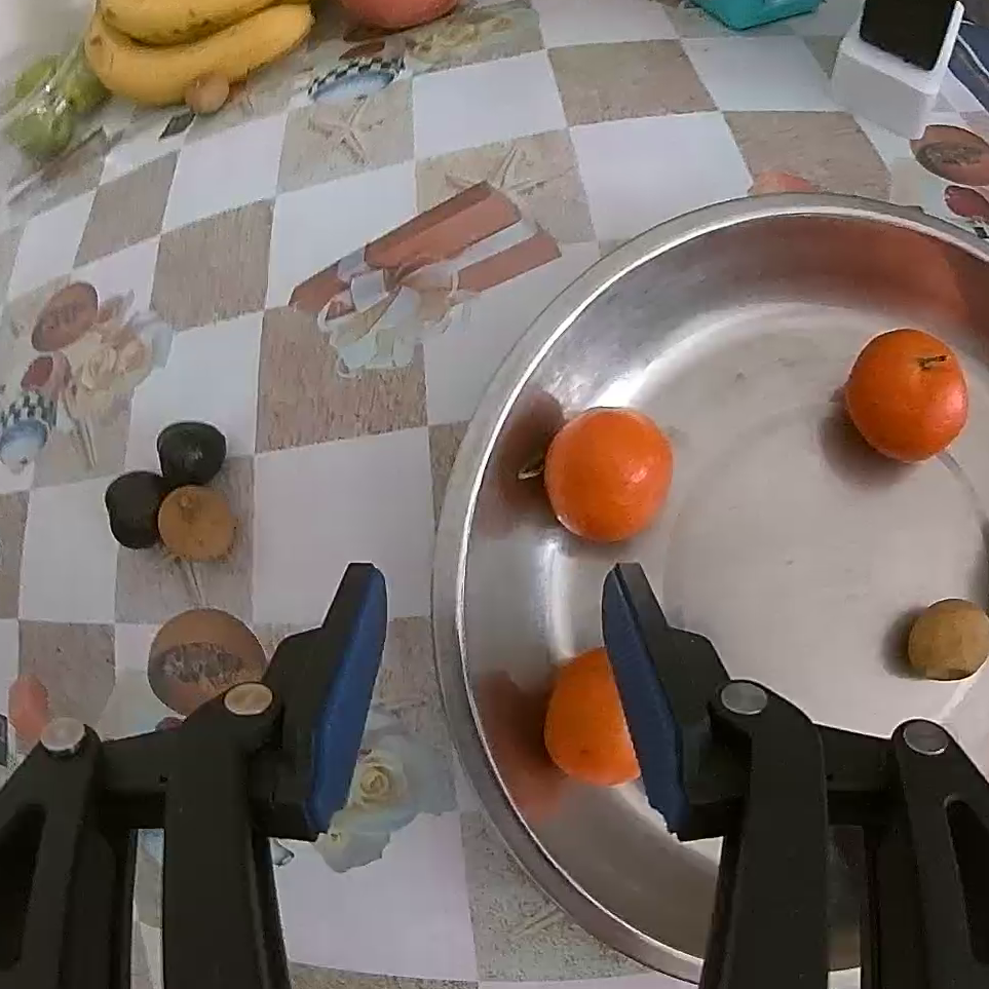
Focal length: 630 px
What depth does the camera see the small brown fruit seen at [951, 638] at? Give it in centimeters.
Close to 13.0 cm.
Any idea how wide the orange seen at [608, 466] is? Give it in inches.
Maybe 1.3 in.
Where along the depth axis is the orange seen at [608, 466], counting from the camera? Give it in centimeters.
It's 15.8 cm away.
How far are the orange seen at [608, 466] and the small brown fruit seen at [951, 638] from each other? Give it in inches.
Best guess: 4.3 in.
